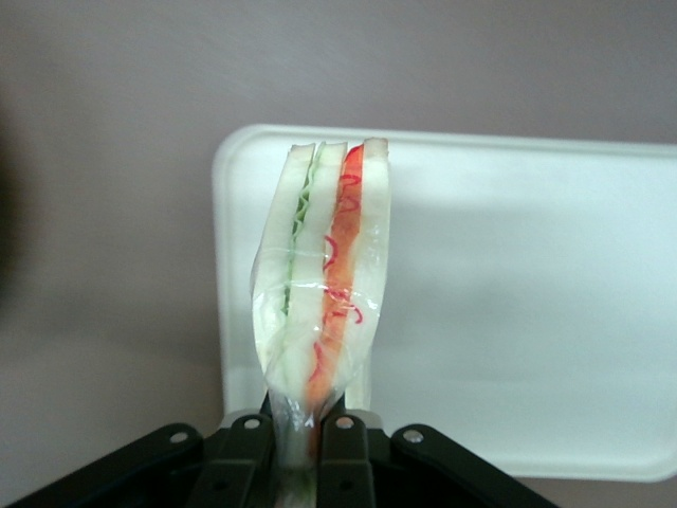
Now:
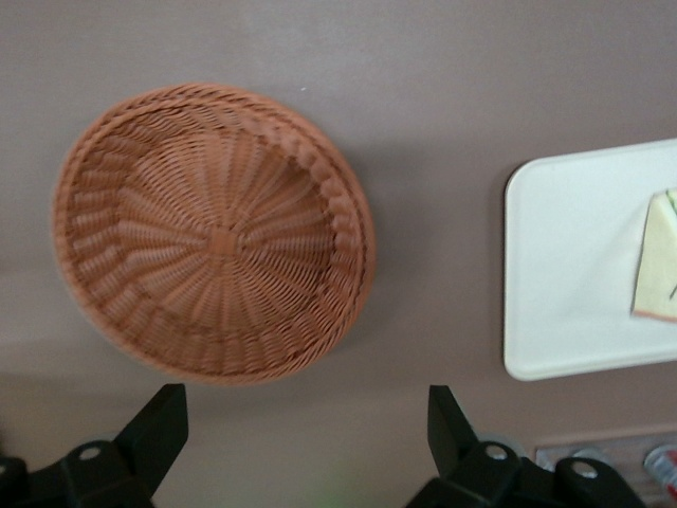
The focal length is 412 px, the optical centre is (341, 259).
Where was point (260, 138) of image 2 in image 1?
out of view
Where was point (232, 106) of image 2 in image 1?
out of view
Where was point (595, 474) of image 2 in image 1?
on the gripper
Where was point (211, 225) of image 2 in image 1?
out of view
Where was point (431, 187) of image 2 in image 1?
[113, 145]
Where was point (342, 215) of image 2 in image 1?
out of view
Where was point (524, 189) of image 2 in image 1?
[254, 176]
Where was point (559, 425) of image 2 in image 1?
out of view
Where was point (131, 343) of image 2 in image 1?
out of view
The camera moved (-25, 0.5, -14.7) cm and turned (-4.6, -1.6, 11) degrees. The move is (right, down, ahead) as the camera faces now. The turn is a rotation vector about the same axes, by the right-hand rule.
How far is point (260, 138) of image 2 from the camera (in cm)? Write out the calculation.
Same point in image 1: out of view, so can't triangulate
Depth by eye ≈ 37.5 cm
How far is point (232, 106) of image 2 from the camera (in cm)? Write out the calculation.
Same point in image 1: out of view, so can't triangulate
Depth by eye ≈ 32.6 cm
